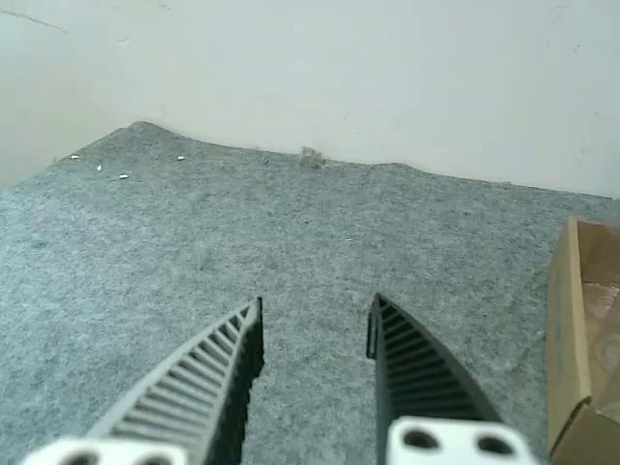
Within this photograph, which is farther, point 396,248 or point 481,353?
point 396,248

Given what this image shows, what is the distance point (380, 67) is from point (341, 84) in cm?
4.4

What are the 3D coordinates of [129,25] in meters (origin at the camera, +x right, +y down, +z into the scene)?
(-0.206, -0.240, 0.504)

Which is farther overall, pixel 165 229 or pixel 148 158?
pixel 148 158

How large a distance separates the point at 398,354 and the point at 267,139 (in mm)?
443

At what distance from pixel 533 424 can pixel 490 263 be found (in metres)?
0.135

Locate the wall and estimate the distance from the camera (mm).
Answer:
(339,68), 443 mm

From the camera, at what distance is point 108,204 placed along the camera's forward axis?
430 mm

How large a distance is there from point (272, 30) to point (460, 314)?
13.11 inches

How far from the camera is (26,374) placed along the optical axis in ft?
0.882

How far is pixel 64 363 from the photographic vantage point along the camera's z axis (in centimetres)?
27.4

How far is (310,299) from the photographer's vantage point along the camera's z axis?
312mm

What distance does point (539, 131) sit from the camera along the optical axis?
1.344 feet

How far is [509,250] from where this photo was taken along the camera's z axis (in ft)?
1.156

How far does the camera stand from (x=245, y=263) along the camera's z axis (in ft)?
1.149

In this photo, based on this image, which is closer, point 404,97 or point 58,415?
point 58,415

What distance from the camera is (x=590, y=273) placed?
12.11 inches

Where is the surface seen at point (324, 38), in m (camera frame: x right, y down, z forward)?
(0.015, -0.194, 0.433)
